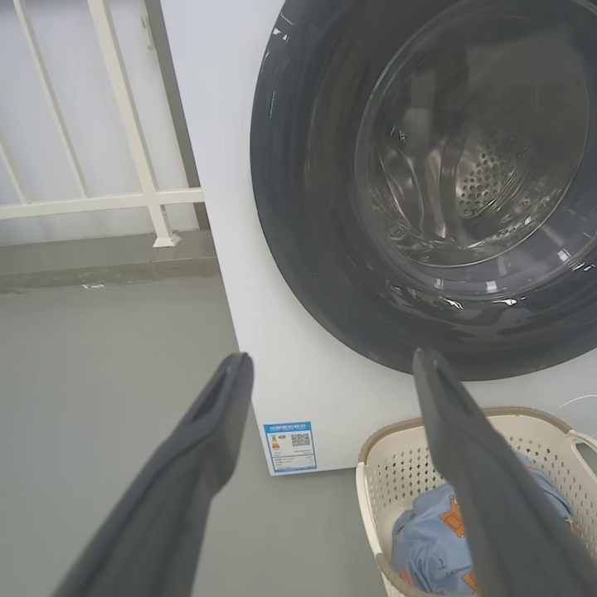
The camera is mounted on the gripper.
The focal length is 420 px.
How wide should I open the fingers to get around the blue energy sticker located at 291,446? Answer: 0.064 meters
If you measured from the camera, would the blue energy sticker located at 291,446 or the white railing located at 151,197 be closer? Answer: The blue energy sticker
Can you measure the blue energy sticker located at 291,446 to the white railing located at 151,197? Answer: 0.906 meters
